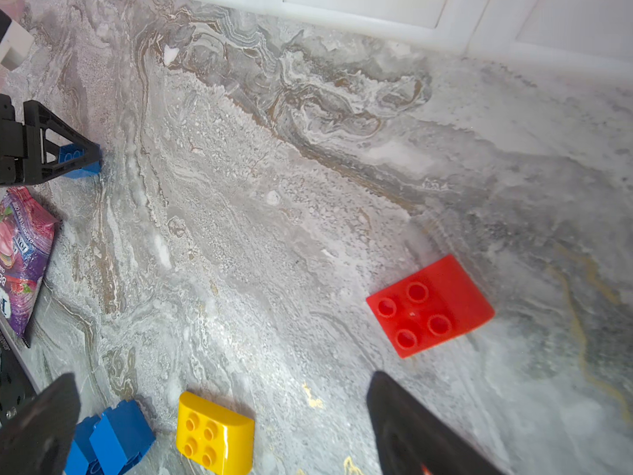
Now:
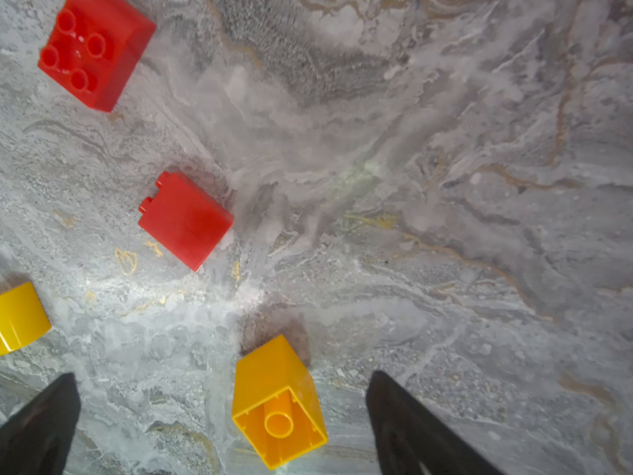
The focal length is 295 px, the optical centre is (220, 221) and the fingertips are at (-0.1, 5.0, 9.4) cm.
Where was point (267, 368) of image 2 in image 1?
out of view
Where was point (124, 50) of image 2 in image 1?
[461, 332]
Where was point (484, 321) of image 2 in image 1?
out of view
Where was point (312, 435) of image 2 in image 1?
out of view
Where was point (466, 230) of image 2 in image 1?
out of view
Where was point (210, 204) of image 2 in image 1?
out of view
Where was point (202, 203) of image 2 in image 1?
out of view
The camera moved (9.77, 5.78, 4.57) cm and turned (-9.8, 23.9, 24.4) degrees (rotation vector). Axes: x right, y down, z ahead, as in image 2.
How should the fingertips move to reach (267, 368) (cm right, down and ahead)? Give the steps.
Match in image 1: out of view, so can't triangulate
Depth by eye ~ 14.8 cm
Right of the camera ~ 2.4 cm
Down from the camera ~ 6.9 cm
Offset = (right, down, depth) - fingertips = (2.4, 6.9, 14.8) - (-0.1, 5.0, 9.4) = (2.5, 1.9, 5.4) cm
Is that point where the fingertips would close? no
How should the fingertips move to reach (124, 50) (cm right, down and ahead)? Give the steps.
Match in image 1: (461, 332)
Lens distortion: small
With the camera's turn undone = (461, 332) rotated by (9.8, -23.9, -24.4) degrees = (309, 200)
Shift in x = 309 - 124 = 185 px
Pixels from centre = 309 - 220 = 89 px
Depth = (focal length * move right - pixels from centre * move ahead) / shift = (295 * 9.77 - 89 * 4.57) / 185 = (2882.15 - 406.73) / 185 = 2475.42 / 185 = 13.4 cm
Right of the camera ~ -4.4 cm
Down from the camera ~ -7.3 cm
Offset = (right, down, depth) - fingertips = (-4.4, -7.3, 13.4) - (-0.1, 5.0, 9.4) = (-4.3, -12.3, 4.0) cm
Is that point where the fingertips would close? no
